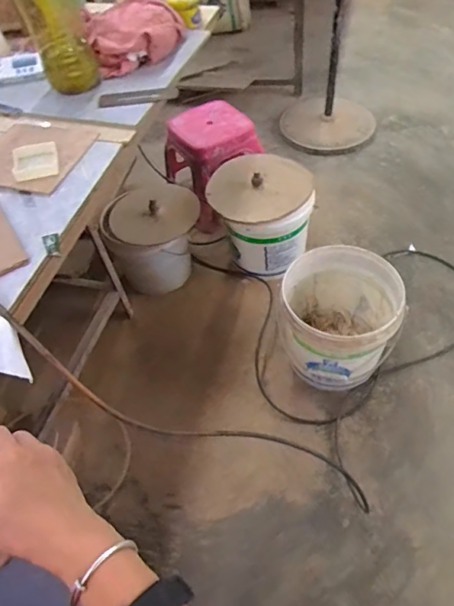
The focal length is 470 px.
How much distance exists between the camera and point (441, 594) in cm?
102.5

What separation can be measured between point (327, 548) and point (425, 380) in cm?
53.5

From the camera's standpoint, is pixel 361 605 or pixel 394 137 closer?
pixel 361 605

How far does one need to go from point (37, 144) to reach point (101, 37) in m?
0.332

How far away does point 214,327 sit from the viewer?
151.6 cm

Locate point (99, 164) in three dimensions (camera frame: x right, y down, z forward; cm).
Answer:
(-22.0, -23.9, 83.0)

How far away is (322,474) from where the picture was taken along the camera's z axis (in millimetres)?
1180

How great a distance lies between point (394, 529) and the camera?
1086mm

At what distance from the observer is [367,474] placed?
115.9 centimetres

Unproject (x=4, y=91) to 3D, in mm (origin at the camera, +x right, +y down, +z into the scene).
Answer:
(-467, -446, 1019)

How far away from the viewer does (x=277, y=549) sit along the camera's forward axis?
42.61 inches

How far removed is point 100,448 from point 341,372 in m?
0.665

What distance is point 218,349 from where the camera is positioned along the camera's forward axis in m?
1.476

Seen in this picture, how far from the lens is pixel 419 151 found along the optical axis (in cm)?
201.2

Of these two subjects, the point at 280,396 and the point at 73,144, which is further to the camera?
the point at 280,396

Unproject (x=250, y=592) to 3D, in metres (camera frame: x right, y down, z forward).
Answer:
(0.053, 0.638, 1.037)

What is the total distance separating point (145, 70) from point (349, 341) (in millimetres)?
753

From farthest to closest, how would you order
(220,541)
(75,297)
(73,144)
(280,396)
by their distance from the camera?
(75,297)
(280,396)
(220,541)
(73,144)

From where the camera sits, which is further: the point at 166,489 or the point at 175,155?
the point at 175,155

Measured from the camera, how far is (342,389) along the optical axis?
129.4 cm

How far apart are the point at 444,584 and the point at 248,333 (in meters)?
0.808

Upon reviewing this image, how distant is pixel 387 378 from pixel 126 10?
1127 mm

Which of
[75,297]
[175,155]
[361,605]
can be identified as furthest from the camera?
[175,155]
